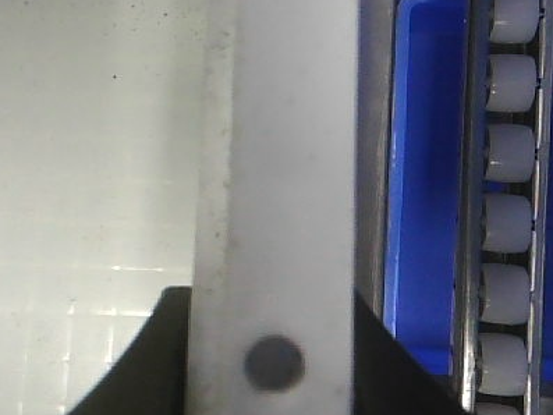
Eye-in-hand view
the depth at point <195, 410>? 7.9 centimeters
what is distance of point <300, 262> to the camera 8.1 centimeters
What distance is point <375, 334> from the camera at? 9.6 centimeters
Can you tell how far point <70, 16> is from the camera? 28.4 centimeters
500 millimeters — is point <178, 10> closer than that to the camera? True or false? true
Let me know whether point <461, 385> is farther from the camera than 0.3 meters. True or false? true
